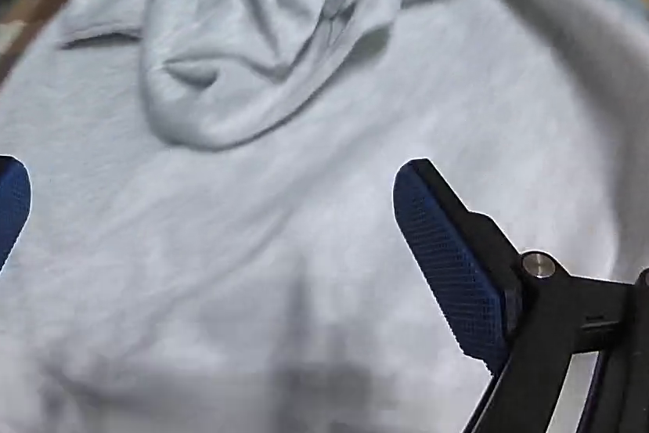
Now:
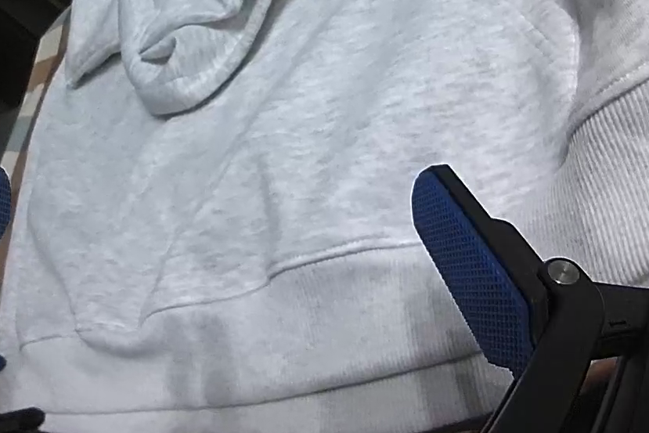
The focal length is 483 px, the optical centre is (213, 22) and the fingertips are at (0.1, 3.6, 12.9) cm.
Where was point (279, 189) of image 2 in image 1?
[320, 299]
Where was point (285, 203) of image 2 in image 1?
[323, 315]
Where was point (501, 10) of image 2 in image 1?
[559, 199]
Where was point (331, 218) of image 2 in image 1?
[370, 348]
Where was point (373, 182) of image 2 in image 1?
[417, 324]
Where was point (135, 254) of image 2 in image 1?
[107, 284]
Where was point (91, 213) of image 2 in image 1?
[53, 203]
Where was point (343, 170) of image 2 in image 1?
[390, 301]
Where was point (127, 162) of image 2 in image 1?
[114, 169]
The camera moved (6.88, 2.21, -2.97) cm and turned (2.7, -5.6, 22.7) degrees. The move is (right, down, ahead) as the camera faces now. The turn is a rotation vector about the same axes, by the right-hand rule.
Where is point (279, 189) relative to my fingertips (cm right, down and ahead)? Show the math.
In image 1: (320, 299)
Lens distortion: too large to triangulate
Depth by eye ≈ 18.0 cm
Right of the camera ≈ 2.6 cm
Down from the camera ≈ 6.5 cm
Offset = (right, down, depth) − fingertips = (2.6, 6.5, 18.0) − (0.1, 3.6, 12.9) = (2.5, 2.9, 5.1) cm
Between the fingers? no
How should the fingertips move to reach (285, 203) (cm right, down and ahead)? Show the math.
In image 1: (323, 315)
Lens distortion: too large to triangulate
Depth by eye ≈ 17.4 cm
Right of the camera ≈ 2.7 cm
Down from the camera ≈ 6.9 cm
Offset = (right, down, depth) − fingertips = (2.7, 6.9, 17.4) − (0.1, 3.6, 12.9) = (2.6, 3.3, 4.5) cm
Between the fingers? no
